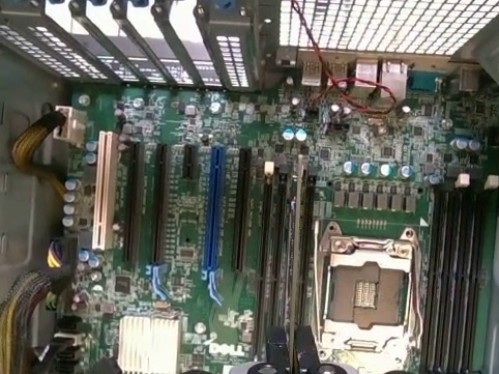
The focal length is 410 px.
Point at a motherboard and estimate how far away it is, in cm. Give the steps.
Position in the image: (228, 218)
Endpoints: (66, 236), (494, 225)
Span in the image = √((494 - 66)² + (236 - 225)²) = 428 px
Real span ≈ 31.5 cm
Distance from the camera = focal length · real span / span in the image = 410 · 31.5 / 428 = 30.2 cm
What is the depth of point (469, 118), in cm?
29.6
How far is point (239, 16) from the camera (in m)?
0.19
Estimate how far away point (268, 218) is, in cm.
29.8
